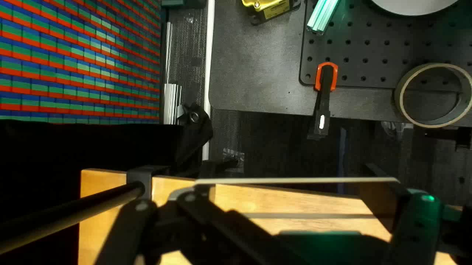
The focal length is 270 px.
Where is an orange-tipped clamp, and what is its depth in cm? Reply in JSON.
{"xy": [325, 82], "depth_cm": 47.8}
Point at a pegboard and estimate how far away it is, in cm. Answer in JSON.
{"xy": [383, 48], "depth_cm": 45.8}
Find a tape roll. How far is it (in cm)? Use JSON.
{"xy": [402, 96], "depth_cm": 44.1}
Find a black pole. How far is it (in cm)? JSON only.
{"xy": [92, 206], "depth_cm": 42.9}
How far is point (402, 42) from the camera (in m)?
0.45
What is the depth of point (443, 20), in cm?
43.0
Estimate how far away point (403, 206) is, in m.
0.12
